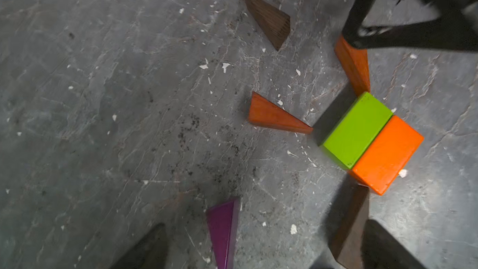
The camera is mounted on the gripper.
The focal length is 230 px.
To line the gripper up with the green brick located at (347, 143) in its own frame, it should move 2.7 inches right and 1.0 inches down.
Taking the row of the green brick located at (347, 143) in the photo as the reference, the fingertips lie below it.
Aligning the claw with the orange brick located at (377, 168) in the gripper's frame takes 3.6 inches right and 1.5 inches down.
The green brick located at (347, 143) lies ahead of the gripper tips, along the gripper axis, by 3.9 inches.
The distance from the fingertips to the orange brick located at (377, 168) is 5.1 inches.
